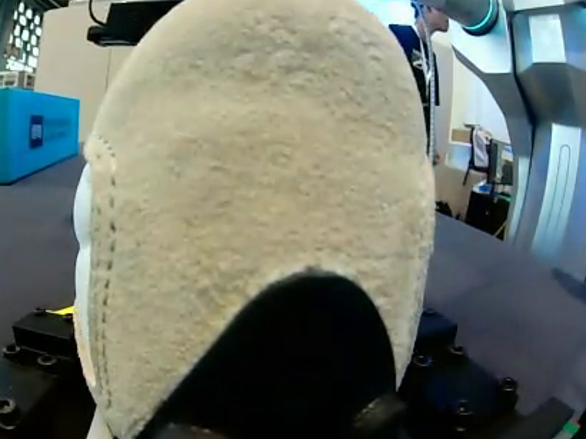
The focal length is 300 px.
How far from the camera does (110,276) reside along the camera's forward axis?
39 millimetres

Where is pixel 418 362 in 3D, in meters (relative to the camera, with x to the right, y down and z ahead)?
(0.033, 0.037, 0.067)

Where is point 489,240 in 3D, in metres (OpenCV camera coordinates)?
(0.256, 0.035, 0.331)

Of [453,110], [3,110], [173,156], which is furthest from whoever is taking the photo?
[453,110]

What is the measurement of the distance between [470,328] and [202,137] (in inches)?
7.60

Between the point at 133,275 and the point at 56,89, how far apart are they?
279.7cm

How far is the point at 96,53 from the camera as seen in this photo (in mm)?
1768

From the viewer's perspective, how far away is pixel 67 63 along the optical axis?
1.72 metres

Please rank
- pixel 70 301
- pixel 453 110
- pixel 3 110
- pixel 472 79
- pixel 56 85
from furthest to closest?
pixel 453 110 → pixel 472 79 → pixel 56 85 → pixel 3 110 → pixel 70 301

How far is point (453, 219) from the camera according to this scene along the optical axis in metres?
0.41

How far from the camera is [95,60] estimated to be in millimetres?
1786

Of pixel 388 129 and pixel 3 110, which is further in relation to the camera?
pixel 3 110

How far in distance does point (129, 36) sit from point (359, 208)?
12.6 cm

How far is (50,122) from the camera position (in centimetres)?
40.2

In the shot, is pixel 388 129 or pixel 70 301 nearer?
pixel 388 129

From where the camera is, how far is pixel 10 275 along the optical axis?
127 mm

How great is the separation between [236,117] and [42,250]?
0.22m

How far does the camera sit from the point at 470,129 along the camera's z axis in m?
2.56

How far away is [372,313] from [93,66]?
8.726 feet

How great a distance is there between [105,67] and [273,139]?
2588 mm

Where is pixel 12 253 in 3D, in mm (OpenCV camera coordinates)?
(-198, 34, 147)

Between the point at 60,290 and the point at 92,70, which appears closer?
the point at 60,290

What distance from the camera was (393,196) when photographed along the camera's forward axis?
0.05 meters
